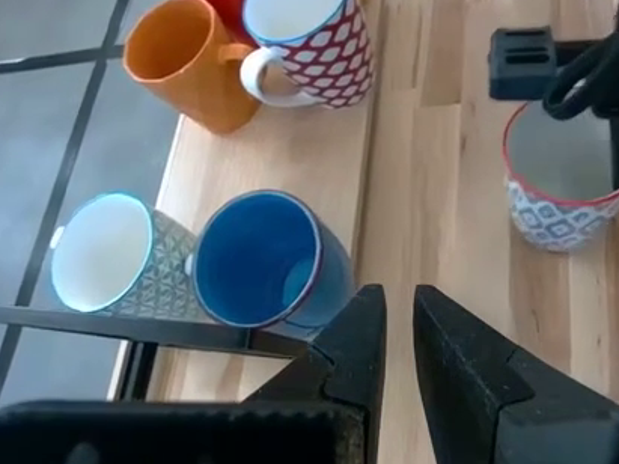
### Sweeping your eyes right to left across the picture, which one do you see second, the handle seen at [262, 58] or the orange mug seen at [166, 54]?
The orange mug.

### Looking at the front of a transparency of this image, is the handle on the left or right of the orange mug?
Right.

